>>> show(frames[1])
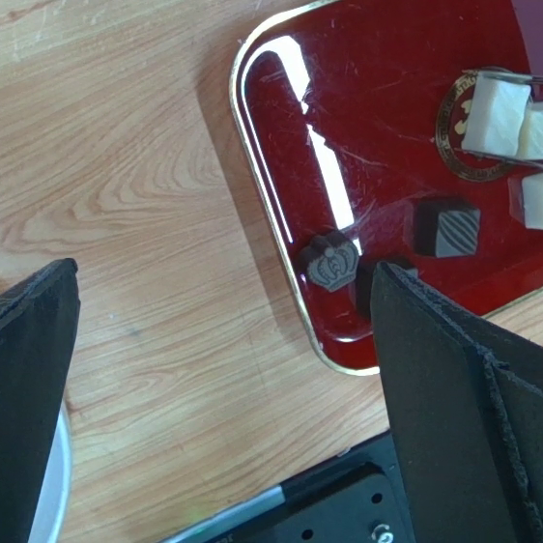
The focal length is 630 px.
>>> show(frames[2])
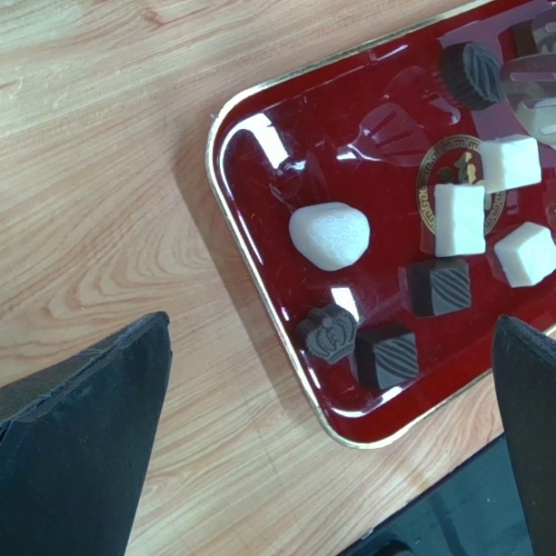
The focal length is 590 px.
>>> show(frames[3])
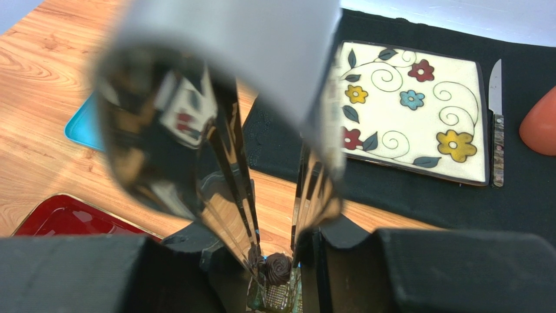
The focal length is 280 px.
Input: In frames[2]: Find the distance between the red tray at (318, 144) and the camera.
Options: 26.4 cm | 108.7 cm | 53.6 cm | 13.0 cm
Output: 26.4 cm
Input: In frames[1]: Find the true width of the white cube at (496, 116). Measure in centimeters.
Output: 2.6 cm.
